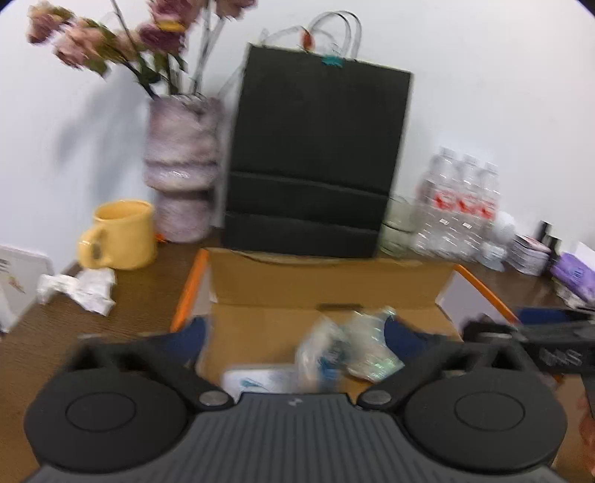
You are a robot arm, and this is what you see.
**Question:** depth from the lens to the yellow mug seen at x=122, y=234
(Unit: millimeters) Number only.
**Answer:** 324

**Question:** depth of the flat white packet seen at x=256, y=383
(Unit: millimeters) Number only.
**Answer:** 177

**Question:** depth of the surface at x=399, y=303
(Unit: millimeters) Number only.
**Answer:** 352

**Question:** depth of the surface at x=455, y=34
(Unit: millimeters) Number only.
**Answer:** 378

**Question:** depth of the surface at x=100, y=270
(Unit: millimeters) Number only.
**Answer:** 302

